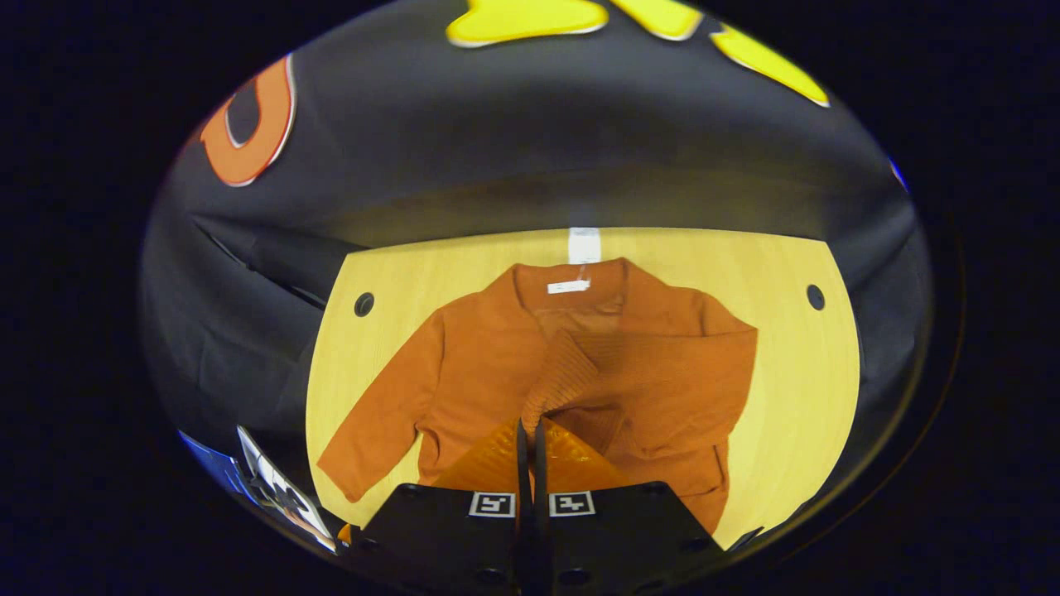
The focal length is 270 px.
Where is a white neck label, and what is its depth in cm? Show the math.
Location: (569, 286)
Edges: (546, 288), (589, 284)
Size in pixels = sqrt((589 - 546)^2 + (288 - 284)^2) = 43 px
Actual size ≈ 6.2 cm
Depth = focal length * actual size / size in pixels = 270 * 6.2 / 43 = 38.9 cm
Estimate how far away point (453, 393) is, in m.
0.334
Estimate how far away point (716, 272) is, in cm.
34.9
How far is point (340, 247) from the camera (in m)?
0.501
